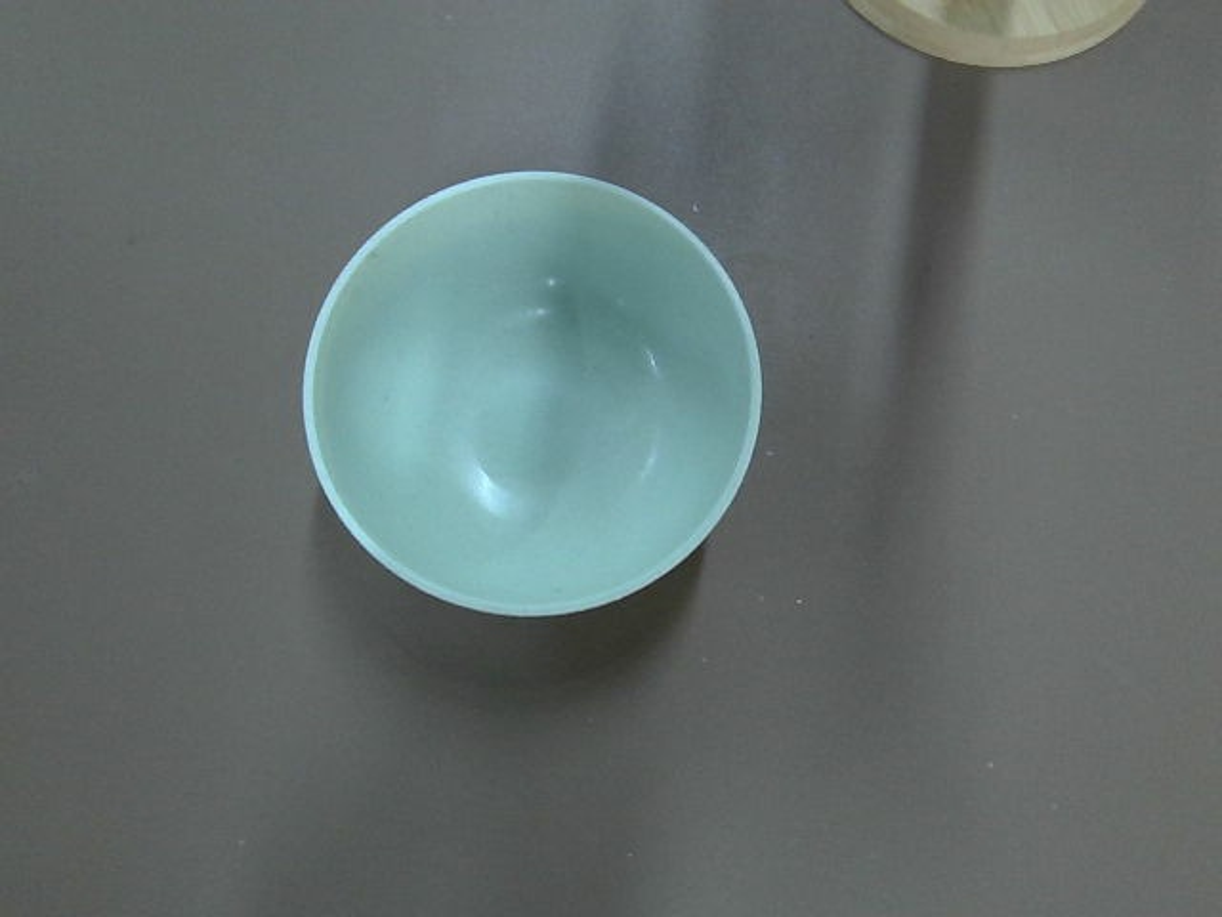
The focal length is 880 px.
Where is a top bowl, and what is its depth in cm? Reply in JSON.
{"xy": [531, 362], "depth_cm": 31.4}
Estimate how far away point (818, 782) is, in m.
0.294
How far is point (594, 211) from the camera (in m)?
0.278
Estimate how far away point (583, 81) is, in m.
0.341
